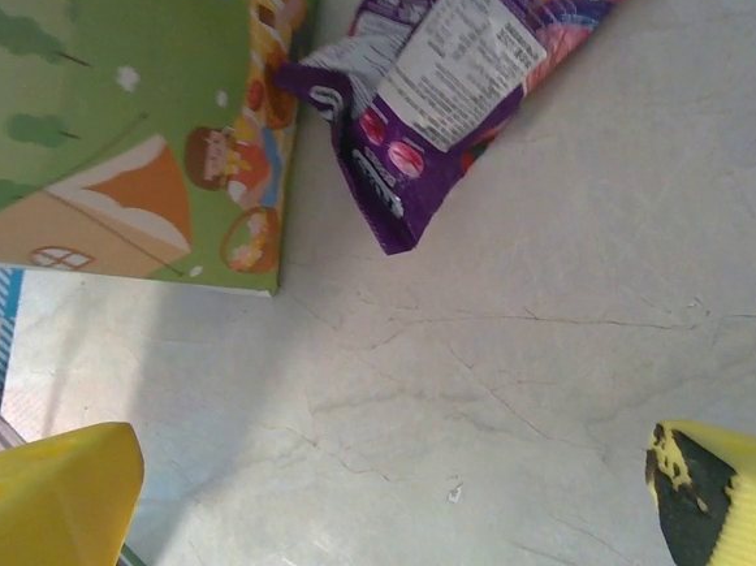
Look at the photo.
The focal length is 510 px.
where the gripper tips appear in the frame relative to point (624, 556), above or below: above
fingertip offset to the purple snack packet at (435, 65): 1.9 centimetres to the right, then 5.0 centimetres up, then 15.3 centimetres forward
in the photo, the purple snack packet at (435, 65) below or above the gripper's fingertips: above
